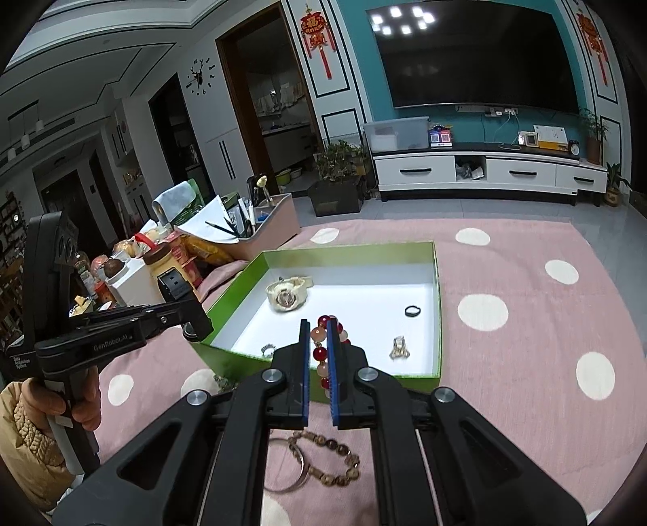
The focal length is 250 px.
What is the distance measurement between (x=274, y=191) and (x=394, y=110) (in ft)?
5.620

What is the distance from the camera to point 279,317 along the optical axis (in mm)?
371

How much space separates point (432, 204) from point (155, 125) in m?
3.890

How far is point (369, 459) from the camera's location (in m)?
0.168

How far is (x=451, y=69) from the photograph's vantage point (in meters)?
1.232

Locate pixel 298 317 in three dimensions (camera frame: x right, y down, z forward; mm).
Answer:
(-31, 80, 360)

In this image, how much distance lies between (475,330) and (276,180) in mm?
2954

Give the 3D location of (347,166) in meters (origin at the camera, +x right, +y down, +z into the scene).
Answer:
(0.231, -0.790, 1.939)

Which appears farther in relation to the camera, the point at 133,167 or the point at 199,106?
the point at 133,167

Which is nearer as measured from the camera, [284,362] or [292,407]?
[292,407]

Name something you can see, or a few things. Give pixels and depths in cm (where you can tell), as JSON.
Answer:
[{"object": "silver bangle", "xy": [291, 465]}, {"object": "brown bead bracelet", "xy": [335, 457]}, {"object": "silver ring", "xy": [266, 348]}, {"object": "cream watch", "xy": [288, 293], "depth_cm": 36.9}, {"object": "black ring", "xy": [413, 310]}]

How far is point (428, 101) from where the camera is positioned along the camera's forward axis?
58.04 inches

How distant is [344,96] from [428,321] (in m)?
2.078

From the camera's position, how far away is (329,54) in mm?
1547

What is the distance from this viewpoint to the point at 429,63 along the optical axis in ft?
4.198

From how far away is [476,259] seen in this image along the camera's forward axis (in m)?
0.359

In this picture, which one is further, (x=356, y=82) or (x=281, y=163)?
(x=281, y=163)

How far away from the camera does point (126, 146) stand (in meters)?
2.667
